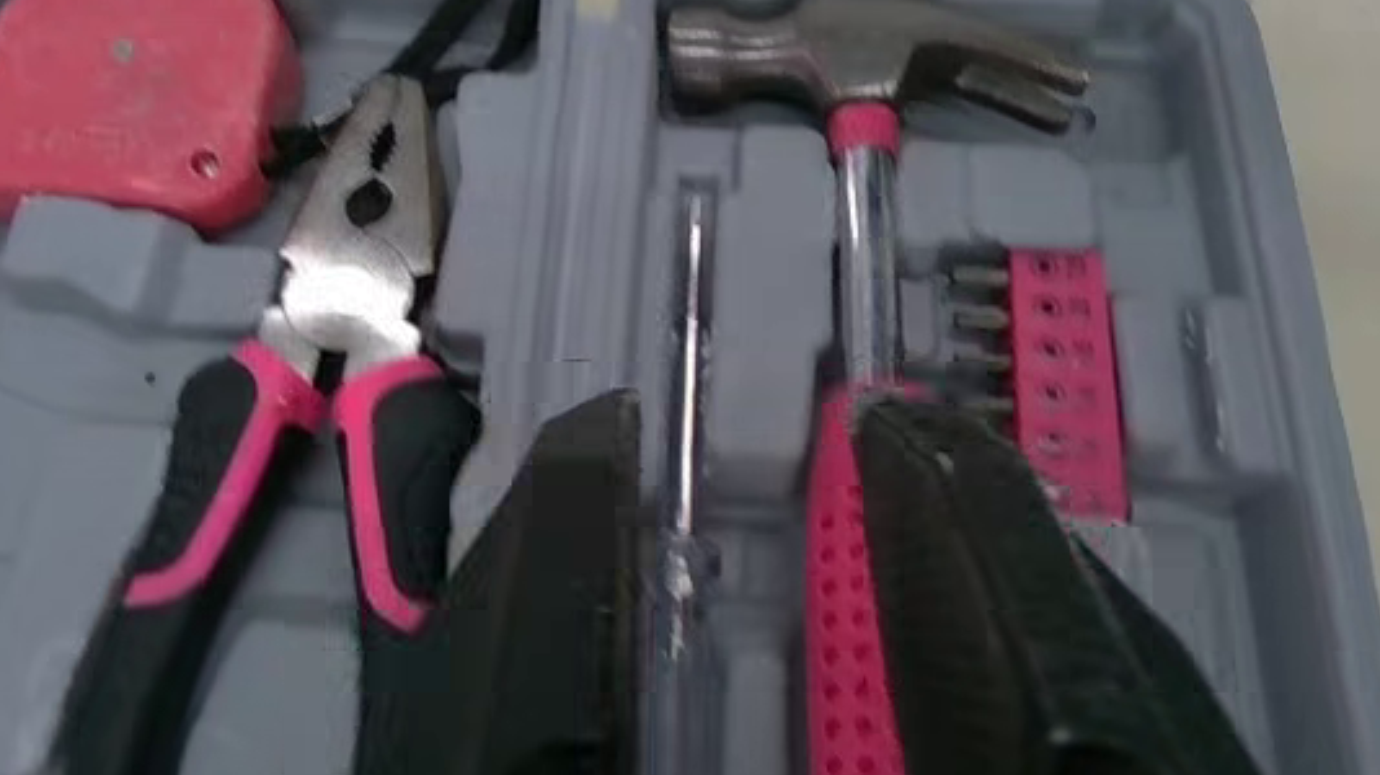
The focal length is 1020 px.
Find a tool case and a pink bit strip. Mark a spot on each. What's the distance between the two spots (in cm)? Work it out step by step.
Tool case: pixel (11, 360), depth ~ 17.5 cm
Pink bit strip: pixel (285, 399), depth ~ 15.8 cm
Difference in the image plane ~ 5.4 cm
Depth difference = 17.5 - 15.8 = 1.7 cm
Total distance = sqrt(difference in the image plane**2 + depth difference**2) = sqrt(5.4**2 + 1.7**2) = 5.7 cm
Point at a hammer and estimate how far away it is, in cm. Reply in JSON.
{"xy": [848, 55], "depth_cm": 18.4}
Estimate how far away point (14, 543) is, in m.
0.162
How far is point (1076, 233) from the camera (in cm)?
17.1
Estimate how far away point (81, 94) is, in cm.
18.0
